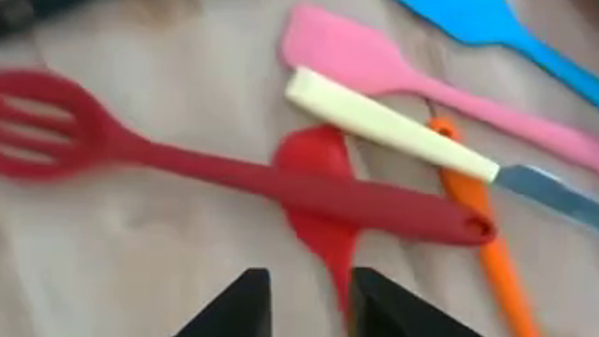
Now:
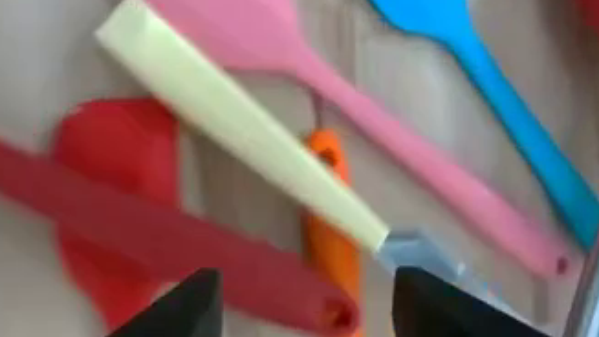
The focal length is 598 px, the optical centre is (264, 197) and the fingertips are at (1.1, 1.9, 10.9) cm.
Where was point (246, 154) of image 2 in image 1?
[389, 142]
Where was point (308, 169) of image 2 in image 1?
[433, 142]
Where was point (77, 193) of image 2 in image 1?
[295, 180]
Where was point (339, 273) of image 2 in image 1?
[472, 201]
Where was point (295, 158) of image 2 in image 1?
[423, 137]
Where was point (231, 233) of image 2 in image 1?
[391, 188]
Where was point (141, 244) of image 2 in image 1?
[335, 205]
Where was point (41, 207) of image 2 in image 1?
[275, 193]
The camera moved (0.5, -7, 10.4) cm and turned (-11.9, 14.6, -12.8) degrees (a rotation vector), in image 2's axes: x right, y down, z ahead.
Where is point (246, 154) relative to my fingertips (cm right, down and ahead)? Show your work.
Same point in image 1: (389, 142)
Lens distortion: small
Corrected for the turn = (389, 142) rotated by (11.9, -14.6, 12.8) degrees = (261, 29)
Shift in y = 29 - 154 = -125 px
Pixels from centre = 29 - 197 = -168 px
Depth = (focal length * move down - pixels from centre * move ahead) / shift = (598 * (-7) - (-168) * 10.4) / (-125) = (-4186 - (-1747.2)) / (-125) = -2438.8 / (-125) = 19.5 cm
Right of the camera = (x - centre x) * depth / focal length = (246 - 264) * 19.5 / 598 = -0.6 cm
Down from the camera = (y - centre y) * depth / focal length = (154 - 197) * 19.5 / 598 = -1.4 cm
Offset = (right, down, depth) - fingertips = (-0.6, -1.4, 19.5) - (1.1, 1.9, 10.9) = (-1.7, -3.3, 8.6) cm
Between the fingers? no
